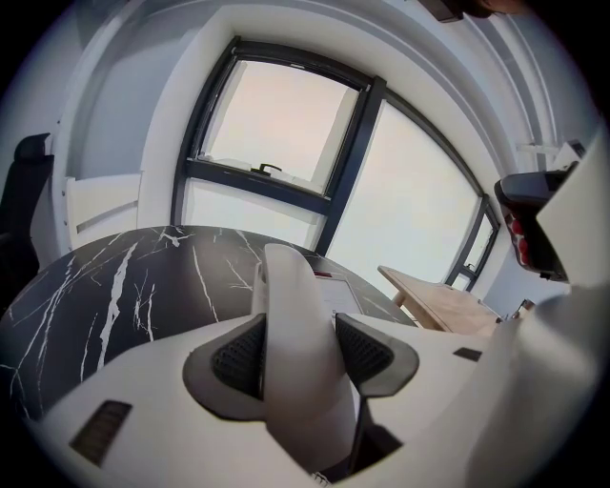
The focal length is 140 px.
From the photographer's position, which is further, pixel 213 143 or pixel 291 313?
pixel 213 143

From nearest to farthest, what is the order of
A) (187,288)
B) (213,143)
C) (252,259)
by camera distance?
(187,288) < (252,259) < (213,143)

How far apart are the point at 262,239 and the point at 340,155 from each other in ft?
2.060

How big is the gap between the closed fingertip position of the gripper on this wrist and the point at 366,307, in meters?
0.258

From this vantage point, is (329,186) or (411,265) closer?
(329,186)

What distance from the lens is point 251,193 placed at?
77.5 centimetres

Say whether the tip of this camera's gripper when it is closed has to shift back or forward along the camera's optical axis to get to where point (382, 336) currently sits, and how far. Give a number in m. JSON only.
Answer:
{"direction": "back", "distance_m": 0.052}

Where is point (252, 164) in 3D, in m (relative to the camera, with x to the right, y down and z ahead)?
(-0.292, -0.450, 0.739)

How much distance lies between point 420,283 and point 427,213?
2.375 ft

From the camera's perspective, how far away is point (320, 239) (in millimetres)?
828

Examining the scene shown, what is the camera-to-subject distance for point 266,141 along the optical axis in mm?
704

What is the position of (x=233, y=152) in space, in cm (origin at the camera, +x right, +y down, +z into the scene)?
(-40.4, -52.4, 70.1)

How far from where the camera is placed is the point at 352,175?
0.713m

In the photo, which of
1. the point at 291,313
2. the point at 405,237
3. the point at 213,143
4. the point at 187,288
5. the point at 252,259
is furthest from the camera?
the point at 405,237

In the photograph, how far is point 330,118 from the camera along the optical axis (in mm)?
684

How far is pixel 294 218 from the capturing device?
85.6 centimetres

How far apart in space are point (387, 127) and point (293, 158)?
671 mm

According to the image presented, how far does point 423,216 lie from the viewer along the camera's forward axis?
37.00 inches

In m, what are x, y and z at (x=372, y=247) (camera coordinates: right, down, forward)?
(0.496, 0.032, 0.977)

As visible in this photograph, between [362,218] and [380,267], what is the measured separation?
1.407ft

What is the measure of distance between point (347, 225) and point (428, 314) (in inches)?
26.81

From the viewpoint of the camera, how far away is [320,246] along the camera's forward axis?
843 mm

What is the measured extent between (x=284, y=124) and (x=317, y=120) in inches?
7.66

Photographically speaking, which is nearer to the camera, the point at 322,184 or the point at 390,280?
the point at 390,280

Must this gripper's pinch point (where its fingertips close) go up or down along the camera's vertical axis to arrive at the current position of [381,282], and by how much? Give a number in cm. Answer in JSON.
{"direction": "down", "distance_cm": 28.0}

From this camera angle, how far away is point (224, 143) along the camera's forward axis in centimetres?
67.6

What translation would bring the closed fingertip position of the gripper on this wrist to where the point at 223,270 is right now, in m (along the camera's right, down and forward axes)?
(-0.169, 0.002, 0.156)
